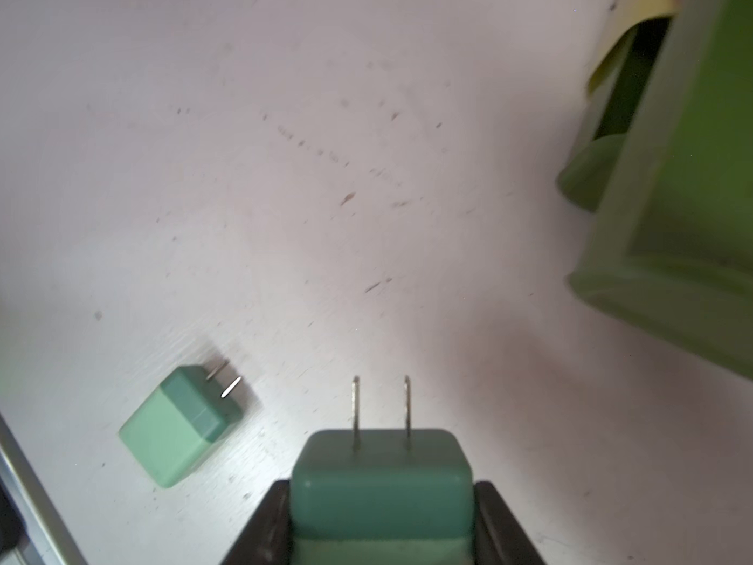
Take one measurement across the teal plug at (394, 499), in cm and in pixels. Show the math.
Actual size ≈ 3.8 cm
Endpoints: (290, 499), (473, 499)
Size in the image = 473 - 290 = 183 px
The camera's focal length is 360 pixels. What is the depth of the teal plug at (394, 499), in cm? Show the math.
Depth = focal length * actual size / size in the image = 360 * 3.8 / 183 = 7.5 cm
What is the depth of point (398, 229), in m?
0.223
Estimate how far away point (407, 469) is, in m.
0.076
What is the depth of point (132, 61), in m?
0.235
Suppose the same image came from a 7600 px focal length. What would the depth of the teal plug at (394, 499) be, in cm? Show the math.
Depth = focal length * actual size / size in the image = 7600 * 3.8 / 183 = 157.8 cm
